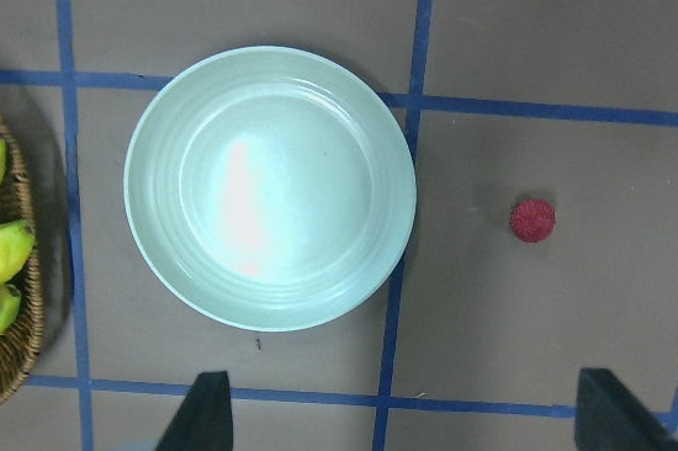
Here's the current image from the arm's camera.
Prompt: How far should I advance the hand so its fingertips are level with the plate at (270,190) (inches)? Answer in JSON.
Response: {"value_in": 10.4}

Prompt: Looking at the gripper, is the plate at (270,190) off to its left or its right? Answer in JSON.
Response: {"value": "left"}

